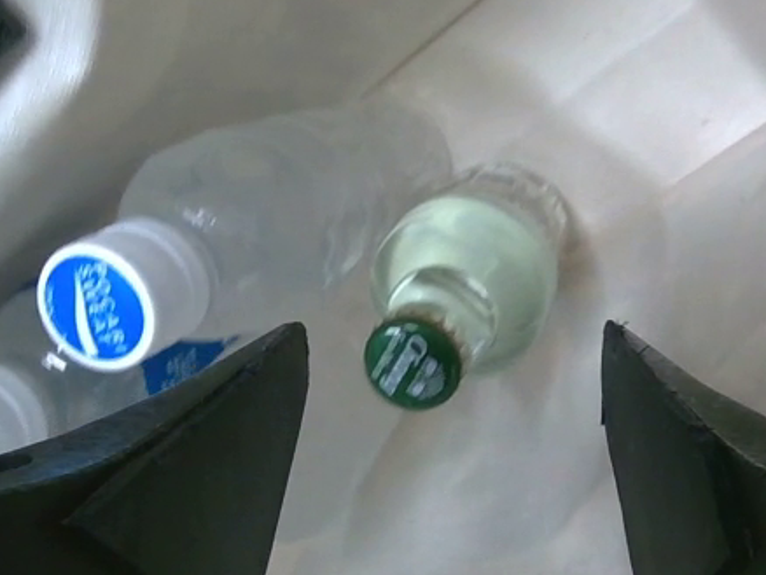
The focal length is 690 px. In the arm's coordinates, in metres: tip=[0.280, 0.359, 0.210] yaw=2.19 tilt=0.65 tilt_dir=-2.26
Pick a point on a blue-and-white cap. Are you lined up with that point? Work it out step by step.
Blue-and-white cap: at (125, 290)
Spot straight below the gripper: (513, 243)
Offset right in the image ≈ -0.068 m
Offset up in the image ≈ 0.011 m (measured in the arm's xy plane; from this camera angle, the point appears below the landing spot)
Image right, in the arm's axes = (cos(yaw), sin(yaw)) = (cos(2.19), sin(2.19)) = (-0.580, 0.814)
Image up, in the arm's axes = (-sin(yaw), cos(yaw)) = (-0.814, -0.580)
Move = offset right * image right + offset up * image up = -0.068 * (-0.580, 0.814) + 0.011 * (-0.814, -0.580) = (0.030, -0.062) m
Goal = tip + move = (0.280, 0.359) + (0.030, -0.062) = (0.310, 0.297) m
Length of the move = sqrt(0.030^2 + (-0.062)^2) = 0.069 m
Lined up (within 0.02 m)? 0.069 >= 0.02, so no
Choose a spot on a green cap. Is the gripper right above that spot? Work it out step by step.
Green cap: at (413, 362)
Spot straight below the gripper: (513, 243)
Offset right in the image ≈ -0.017 m
Offset up in the image ≈ -0.019 m
Image right, in the arm's axes = (cos(yaw), sin(yaw)) = (cos(2.19), sin(2.19)) = (-0.580, 0.814)
Image up, in the arm's axes = (-sin(yaw), cos(yaw)) = (-0.814, -0.580)
Move = offset right * image right + offset up * image up = -0.017 * (-0.580, 0.814) + (-0.019) * (-0.814, -0.580) = (0.025, -0.003) m
Goal = tip + move = (0.280, 0.359) + (0.025, -0.003) = (0.305, 0.356) m
Length of the move = sqrt(0.025^2 + (-0.003)^2) = 0.025 m
Lined up (within 0.02 m)? 0.025 >= 0.02, so no
